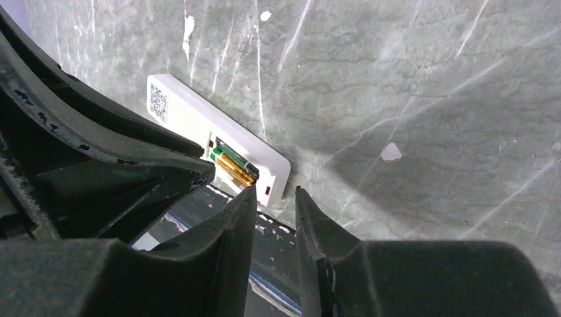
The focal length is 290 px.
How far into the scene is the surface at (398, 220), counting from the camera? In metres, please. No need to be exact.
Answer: 0.15 m
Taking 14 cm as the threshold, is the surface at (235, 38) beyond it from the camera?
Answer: yes
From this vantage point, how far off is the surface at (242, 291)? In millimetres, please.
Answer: 105 mm
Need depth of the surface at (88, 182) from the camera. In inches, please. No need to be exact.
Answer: 4 in
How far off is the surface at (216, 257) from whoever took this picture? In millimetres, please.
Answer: 68 mm
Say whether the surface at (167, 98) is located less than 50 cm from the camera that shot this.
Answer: yes
